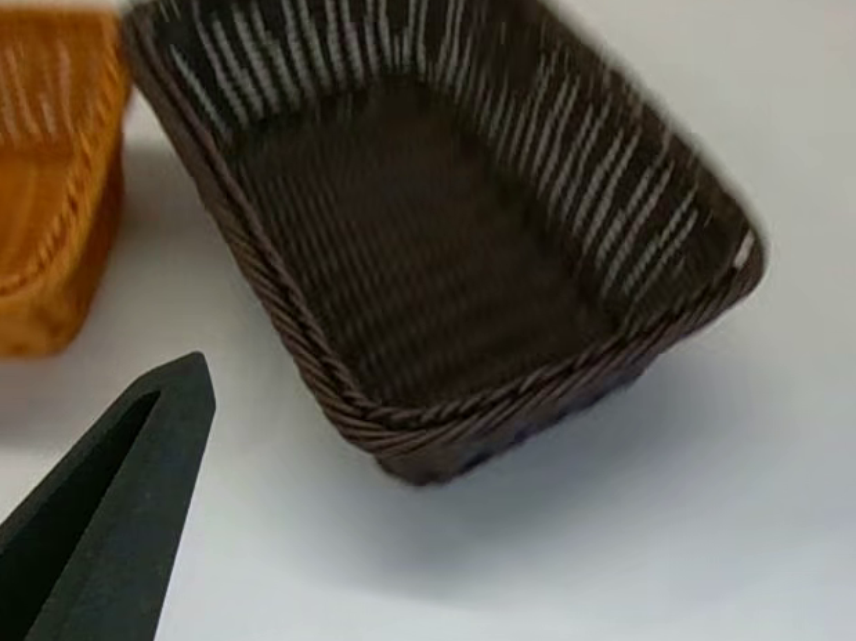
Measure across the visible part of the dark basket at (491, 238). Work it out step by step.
Actual span ≈ 23.0 cm
Edge pixels: (242, 271), (609, 63)
Apparent span = √((609 − 242)² + (271 − 63)²) = 422 px
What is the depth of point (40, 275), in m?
0.459
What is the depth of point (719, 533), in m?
0.480
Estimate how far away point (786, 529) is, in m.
0.480
